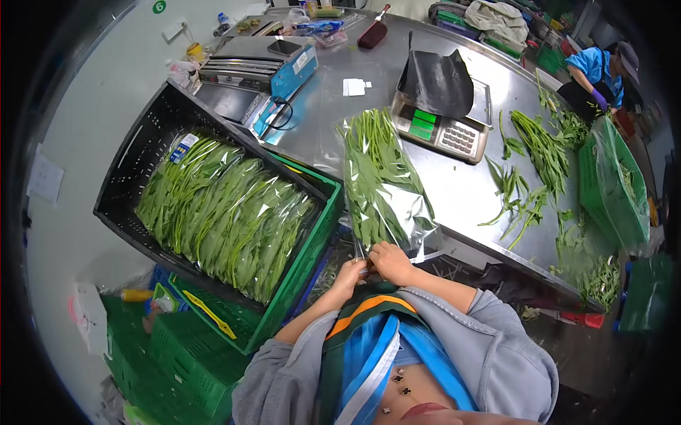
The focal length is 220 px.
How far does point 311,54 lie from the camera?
735 millimetres

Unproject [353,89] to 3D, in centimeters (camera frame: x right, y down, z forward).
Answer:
(2.0, -46.1, 77.7)

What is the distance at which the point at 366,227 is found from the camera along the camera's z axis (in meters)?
0.527

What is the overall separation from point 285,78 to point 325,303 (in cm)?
74.4

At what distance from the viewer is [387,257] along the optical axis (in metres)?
0.447

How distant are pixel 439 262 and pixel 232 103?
147.5cm

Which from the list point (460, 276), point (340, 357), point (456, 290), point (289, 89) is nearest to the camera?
point (340, 357)

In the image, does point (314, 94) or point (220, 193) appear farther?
point (314, 94)

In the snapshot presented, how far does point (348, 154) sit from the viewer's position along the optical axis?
0.601m

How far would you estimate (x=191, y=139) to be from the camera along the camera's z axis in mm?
494

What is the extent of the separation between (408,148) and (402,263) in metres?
0.395

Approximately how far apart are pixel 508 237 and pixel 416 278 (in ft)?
1.400

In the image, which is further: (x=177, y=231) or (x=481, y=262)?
(x=481, y=262)

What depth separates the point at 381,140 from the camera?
0.656 meters

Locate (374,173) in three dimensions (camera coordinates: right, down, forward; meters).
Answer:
(0.068, -0.084, 0.556)

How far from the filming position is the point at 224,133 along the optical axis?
0.540 meters

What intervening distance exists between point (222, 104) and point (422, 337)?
3.086 feet

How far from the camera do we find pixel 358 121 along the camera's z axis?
67.7 centimetres

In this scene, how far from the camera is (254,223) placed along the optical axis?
56.9 centimetres

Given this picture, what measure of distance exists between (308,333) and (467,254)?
2.933 feet

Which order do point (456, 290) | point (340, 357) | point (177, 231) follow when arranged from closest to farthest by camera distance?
point (340, 357), point (456, 290), point (177, 231)

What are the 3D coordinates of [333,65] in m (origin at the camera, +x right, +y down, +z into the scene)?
(-0.066, -0.646, 0.849)

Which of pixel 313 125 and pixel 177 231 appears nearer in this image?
pixel 177 231
